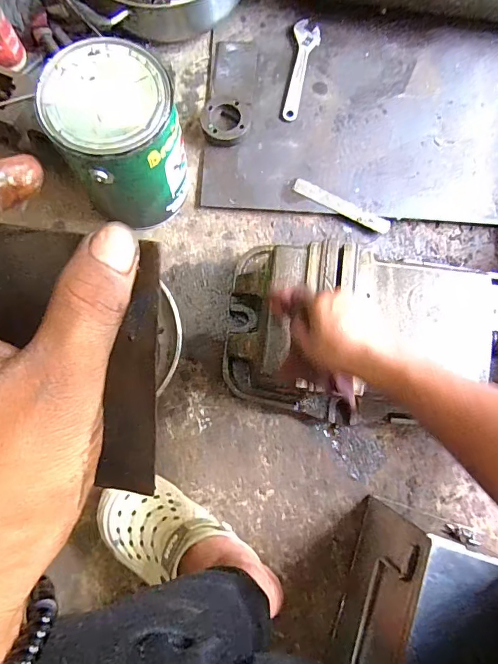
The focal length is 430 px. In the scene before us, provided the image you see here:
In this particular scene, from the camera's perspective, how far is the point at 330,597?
0.63m

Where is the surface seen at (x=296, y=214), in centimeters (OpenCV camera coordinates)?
(8.1, -20.1, 73.8)

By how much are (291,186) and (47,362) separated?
0.67 meters

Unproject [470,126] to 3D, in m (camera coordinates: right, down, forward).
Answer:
(0.402, -0.373, 0.786)

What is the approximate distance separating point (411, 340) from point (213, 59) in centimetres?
62.9

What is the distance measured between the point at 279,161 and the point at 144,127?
0.929 ft

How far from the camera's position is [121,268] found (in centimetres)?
13.7

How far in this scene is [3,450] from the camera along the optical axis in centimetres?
10.5

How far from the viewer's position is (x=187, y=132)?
2.499 ft

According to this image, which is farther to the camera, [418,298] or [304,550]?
[304,550]

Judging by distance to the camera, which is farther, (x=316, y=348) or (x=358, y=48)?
(x=358, y=48)

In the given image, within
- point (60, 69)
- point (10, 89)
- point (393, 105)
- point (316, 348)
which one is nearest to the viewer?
point (316, 348)

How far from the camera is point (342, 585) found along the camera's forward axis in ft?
2.08

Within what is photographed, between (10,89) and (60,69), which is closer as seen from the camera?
(60,69)

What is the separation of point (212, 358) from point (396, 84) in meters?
0.61

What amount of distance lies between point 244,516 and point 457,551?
30.8 cm

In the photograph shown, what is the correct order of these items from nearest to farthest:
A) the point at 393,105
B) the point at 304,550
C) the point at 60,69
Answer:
1. the point at 60,69
2. the point at 304,550
3. the point at 393,105

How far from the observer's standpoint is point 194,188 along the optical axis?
736 millimetres

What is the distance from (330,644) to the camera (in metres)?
0.61

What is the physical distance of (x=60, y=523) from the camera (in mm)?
114

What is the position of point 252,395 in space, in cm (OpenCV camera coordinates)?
(0.5, 9.5, 64.5)

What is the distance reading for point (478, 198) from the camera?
752 mm

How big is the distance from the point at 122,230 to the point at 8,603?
4.19 inches
